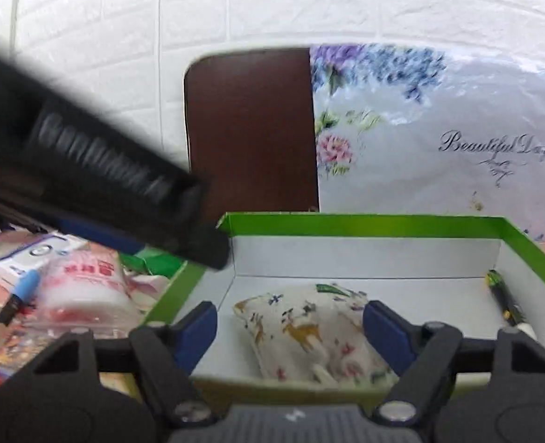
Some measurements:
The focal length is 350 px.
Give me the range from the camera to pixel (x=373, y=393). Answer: 116 millimeters.
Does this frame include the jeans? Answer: No.
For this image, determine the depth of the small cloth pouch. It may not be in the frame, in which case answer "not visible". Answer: 178 millimeters.
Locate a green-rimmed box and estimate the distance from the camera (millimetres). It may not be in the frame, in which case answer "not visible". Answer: (x=379, y=227), 301 millimeters
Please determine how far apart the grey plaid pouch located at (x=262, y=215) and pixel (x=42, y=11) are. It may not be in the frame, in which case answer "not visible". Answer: not visible
